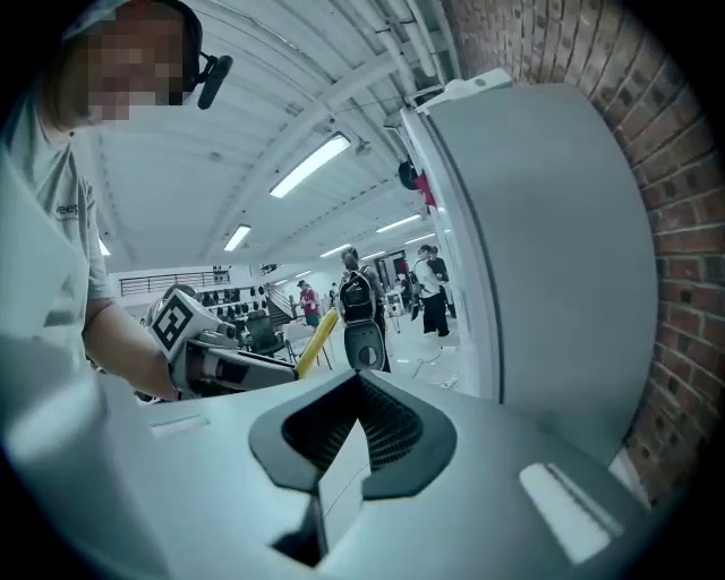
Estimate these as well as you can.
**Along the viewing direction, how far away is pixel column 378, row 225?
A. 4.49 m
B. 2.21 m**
A

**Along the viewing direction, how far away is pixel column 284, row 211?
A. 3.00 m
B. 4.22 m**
A

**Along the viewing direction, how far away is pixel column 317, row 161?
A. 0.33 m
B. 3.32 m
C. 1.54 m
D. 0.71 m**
C

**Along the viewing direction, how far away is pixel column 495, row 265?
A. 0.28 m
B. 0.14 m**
A

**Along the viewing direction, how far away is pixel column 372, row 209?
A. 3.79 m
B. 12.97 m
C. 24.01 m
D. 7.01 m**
A

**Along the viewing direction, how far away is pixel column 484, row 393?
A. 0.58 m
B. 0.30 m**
B

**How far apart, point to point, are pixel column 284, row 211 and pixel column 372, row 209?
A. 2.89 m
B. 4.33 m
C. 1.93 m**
C

